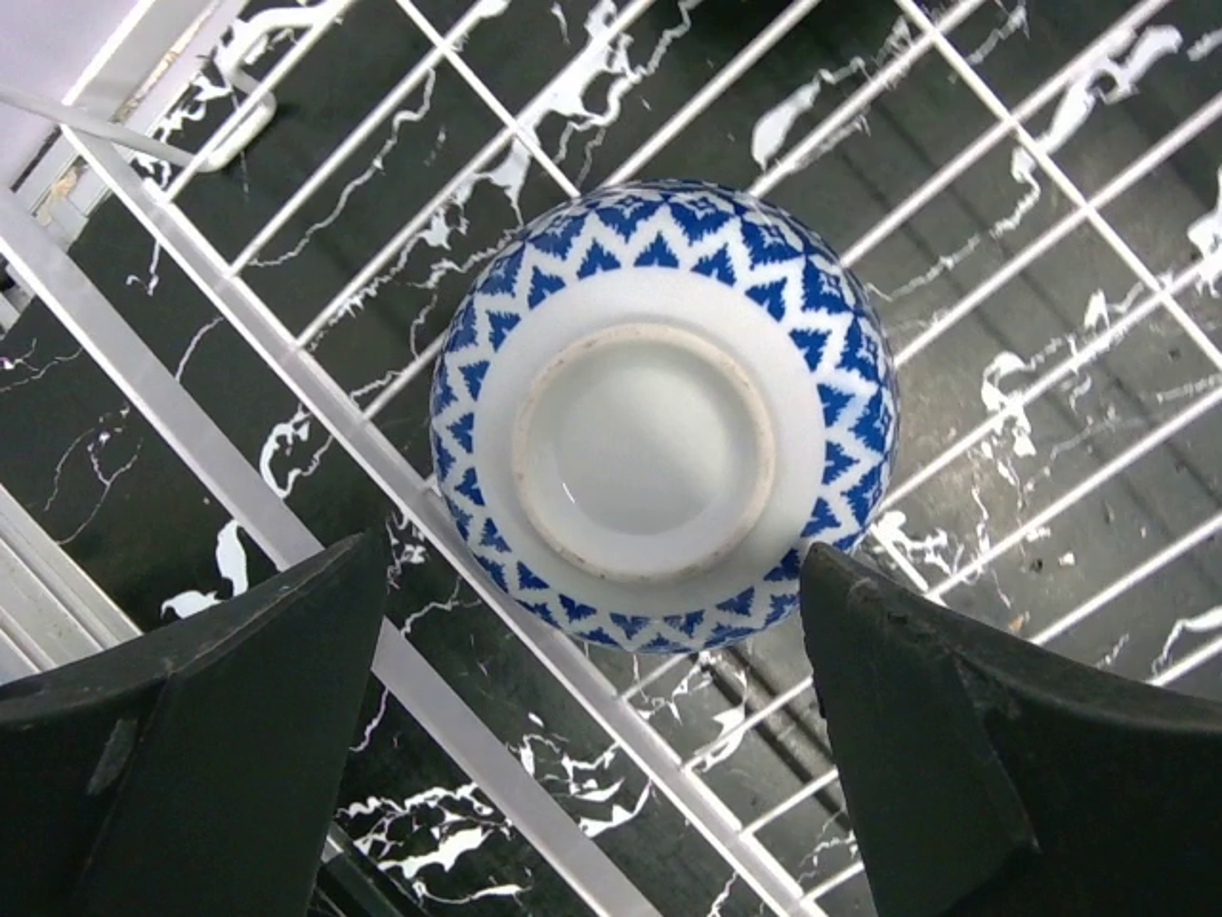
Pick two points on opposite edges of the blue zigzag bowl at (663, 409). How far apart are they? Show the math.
Actual size ~ 8.9 cm
Opposite edges: (501, 585), (824, 243)
Apparent size = sqrt((824 - 501)**2 + (585 - 243)**2) = 470 px
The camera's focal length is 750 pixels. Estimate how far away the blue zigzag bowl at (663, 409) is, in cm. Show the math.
Distance from the camera = focal length * actual size / apparent size = 750 * 8.9 / 470 = 14.2 cm
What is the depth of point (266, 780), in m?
0.10
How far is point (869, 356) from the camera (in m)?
0.13
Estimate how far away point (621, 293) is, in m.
0.13
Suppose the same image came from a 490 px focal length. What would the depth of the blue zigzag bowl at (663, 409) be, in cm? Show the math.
Distance from the camera = focal length * actual size / apparent size = 490 * 8.9 / 470 = 9.3 cm
